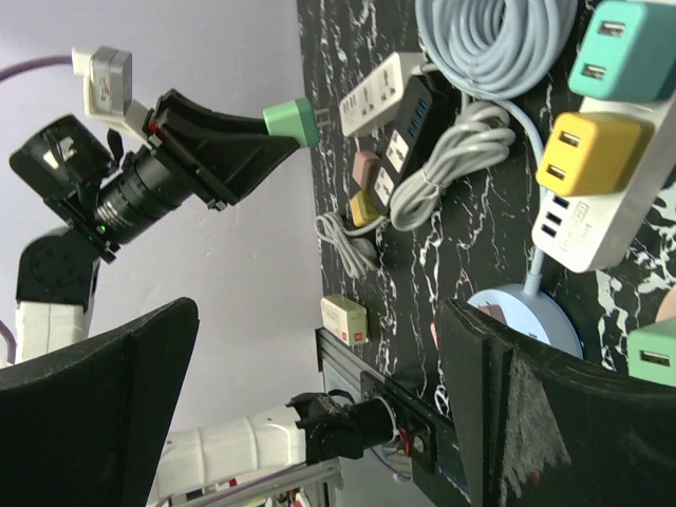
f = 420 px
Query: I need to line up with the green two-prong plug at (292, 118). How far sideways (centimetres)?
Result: Looks like 3.0 centimetres left.
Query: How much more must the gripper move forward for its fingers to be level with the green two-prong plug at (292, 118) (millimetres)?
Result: 259 millimetres or so.
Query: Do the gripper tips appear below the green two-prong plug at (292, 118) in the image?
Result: Yes.
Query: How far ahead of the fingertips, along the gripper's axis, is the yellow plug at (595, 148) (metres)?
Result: Approx. 0.085 metres.
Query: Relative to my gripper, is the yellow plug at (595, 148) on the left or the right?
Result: My answer: right.
